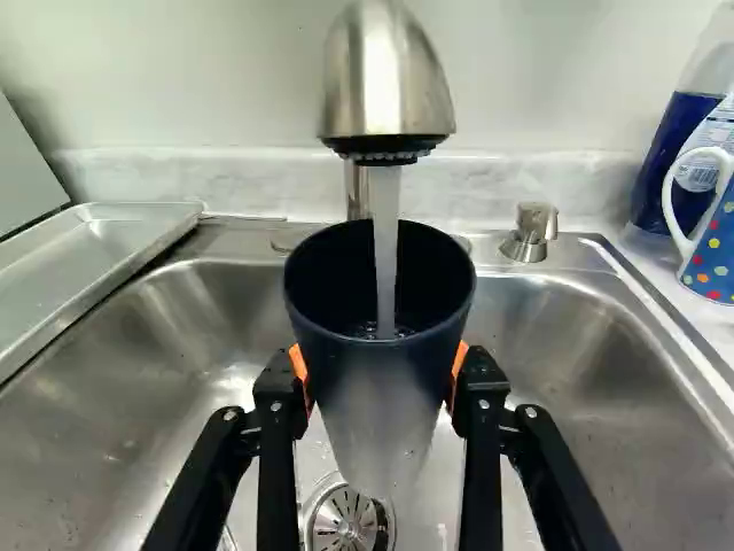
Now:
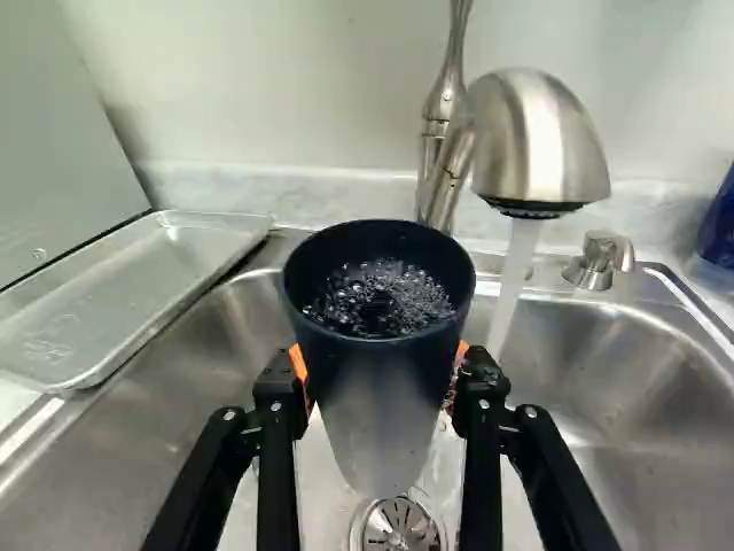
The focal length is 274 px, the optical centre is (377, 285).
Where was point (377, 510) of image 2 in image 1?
[328, 500]
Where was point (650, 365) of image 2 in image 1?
[584, 333]
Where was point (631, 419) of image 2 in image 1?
[571, 388]
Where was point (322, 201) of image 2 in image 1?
[257, 185]
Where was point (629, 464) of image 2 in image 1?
[571, 432]
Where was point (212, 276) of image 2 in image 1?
[126, 267]
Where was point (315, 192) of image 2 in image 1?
[249, 175]
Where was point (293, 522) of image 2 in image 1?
on the gripper
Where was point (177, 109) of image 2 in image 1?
[90, 91]
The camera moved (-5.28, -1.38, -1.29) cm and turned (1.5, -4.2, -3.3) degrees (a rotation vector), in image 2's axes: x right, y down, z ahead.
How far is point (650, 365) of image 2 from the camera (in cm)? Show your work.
In image 1: (584, 333)
Lens distortion: too large to triangulate
Estimated depth ~ 28.8 cm
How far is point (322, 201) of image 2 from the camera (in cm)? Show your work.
In image 1: (257, 185)
Lens distortion: small
With the camera's turn undone = (257, 185) rotated by (-1.5, 4.2, 3.3) degrees = (287, 190)
Disparity in x = 287 - 322 = -35 px
Pixels from centre = 287 - 377 = -90 px
Depth = (focal length * move right - pixels from centre * move ahead) / disparity = (274 * (-5.28) - (-90) * (-1.29)) / (-35) = (-1446.72 - 116.1) / (-35) = -1562.82 / (-35) = 44.7 cm
